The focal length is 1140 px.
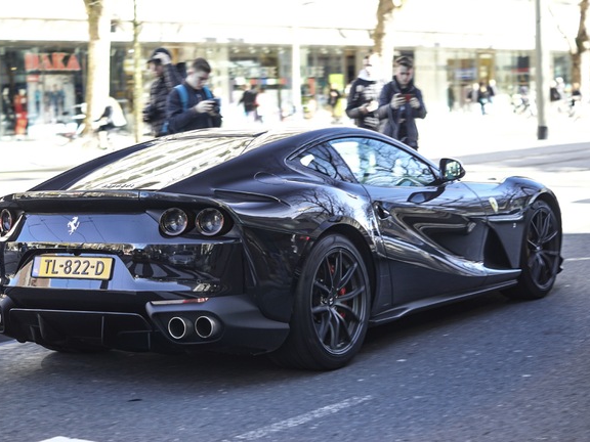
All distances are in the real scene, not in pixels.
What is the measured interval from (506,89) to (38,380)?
5039 cm

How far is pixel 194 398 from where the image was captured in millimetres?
5469

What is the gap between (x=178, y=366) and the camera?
6188mm

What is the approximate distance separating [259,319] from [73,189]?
1.22 metres

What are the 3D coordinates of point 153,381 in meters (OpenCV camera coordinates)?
(-0.73, 0.82, 5.87)

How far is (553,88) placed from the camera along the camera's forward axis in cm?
4365

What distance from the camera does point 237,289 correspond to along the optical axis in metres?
5.41

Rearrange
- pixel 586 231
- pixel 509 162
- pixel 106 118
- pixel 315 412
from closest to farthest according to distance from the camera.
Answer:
pixel 315 412 < pixel 586 231 < pixel 509 162 < pixel 106 118

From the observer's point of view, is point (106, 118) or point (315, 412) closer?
point (315, 412)

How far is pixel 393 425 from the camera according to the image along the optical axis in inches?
192

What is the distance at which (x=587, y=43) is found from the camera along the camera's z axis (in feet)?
156

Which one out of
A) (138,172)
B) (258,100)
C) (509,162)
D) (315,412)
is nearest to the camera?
(315,412)

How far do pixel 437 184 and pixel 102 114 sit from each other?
75.1ft

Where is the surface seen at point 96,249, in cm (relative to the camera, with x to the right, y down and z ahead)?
(-95, 14, 549)

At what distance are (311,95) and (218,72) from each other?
4.97m

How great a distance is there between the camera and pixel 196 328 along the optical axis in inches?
211

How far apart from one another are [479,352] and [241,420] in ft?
5.71

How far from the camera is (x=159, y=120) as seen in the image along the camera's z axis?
11.0m

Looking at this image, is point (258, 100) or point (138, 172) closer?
point (138, 172)

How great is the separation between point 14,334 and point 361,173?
2084mm

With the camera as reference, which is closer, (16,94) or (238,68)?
(16,94)

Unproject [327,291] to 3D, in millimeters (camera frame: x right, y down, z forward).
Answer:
(164, 357, 5816)

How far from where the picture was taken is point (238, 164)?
19.3ft
